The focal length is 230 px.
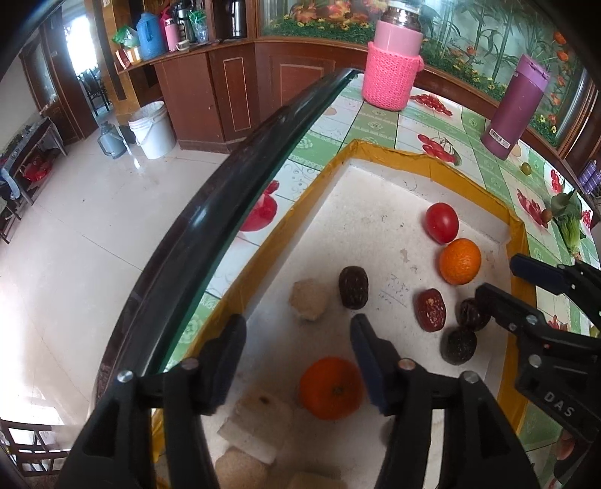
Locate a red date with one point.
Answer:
[430,310]

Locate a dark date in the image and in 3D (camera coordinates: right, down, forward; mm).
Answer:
(354, 288), at (34, 17, 135)

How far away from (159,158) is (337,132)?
1657 millimetres

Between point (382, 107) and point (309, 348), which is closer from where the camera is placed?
point (309, 348)

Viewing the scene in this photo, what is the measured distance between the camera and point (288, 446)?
0.102m

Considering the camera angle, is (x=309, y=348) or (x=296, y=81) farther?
(x=296, y=81)

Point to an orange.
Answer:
(331, 388)

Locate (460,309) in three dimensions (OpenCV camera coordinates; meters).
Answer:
(0.119, 0.036, 0.135)

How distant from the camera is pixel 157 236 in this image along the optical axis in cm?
104.8

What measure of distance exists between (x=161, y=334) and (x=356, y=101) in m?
0.381

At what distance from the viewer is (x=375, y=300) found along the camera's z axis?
0.480ft

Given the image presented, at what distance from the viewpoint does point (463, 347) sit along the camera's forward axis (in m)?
0.111

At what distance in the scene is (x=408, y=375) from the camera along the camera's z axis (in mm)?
66

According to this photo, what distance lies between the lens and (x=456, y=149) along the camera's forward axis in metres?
0.249

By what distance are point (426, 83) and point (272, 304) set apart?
1204 mm

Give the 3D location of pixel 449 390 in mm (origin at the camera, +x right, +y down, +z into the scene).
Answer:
(55, 47, 59)

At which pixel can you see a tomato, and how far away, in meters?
[442, 223], 0.150 meters

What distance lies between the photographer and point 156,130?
1175 mm

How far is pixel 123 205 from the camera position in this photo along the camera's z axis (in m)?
1.161

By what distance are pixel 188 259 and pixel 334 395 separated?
12.7cm

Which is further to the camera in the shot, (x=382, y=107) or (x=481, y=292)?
(x=382, y=107)

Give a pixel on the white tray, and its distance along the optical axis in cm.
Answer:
(376, 211), 18.0 cm
